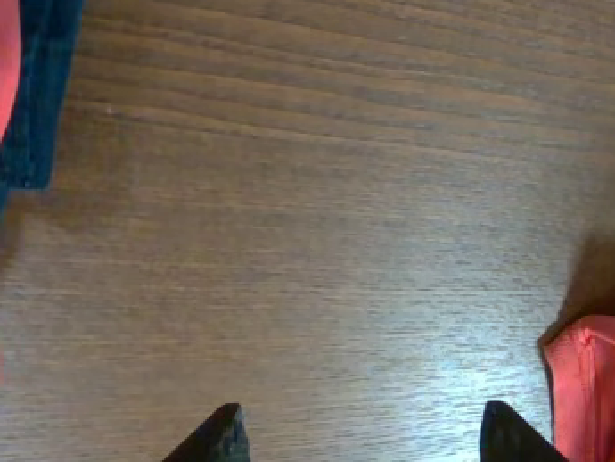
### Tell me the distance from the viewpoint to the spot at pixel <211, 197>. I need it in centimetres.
around 19.0cm

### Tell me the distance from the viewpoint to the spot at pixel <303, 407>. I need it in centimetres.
around 22.8cm

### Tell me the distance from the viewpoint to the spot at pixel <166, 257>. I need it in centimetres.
around 19.6cm

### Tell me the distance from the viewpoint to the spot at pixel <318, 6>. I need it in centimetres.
around 17.3cm

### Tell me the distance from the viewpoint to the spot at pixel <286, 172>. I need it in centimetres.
around 19.1cm

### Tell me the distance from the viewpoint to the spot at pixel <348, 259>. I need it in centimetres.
around 20.7cm

